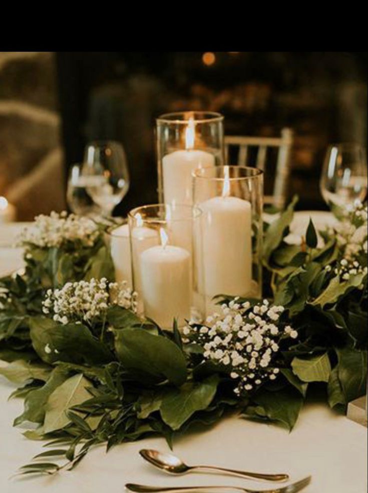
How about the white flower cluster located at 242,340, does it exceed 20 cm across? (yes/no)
no
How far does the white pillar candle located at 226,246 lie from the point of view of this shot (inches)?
71.2 in
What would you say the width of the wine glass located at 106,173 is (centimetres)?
9.4 cm
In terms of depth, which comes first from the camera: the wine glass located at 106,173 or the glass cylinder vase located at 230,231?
the glass cylinder vase
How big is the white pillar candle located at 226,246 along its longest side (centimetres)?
14.7 cm
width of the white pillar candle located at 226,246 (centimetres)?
7.2 cm
